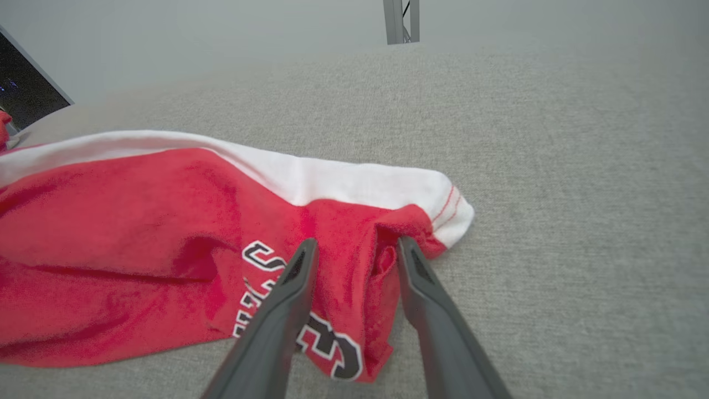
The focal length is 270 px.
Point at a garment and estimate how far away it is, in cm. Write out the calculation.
Pixel: (158, 220)
Edge pixels: (229, 336), (238, 144)
Size in pixels = sqrt((238 - 229)**2 + (336 - 144)**2) = 192 px
Actual size ~ 9.6 cm
Depth = focal length * actual size / size in pixels = 270 * 9.6 / 192 = 13.5 cm
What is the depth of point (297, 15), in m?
0.548
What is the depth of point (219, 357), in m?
0.117
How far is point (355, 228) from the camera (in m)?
0.114
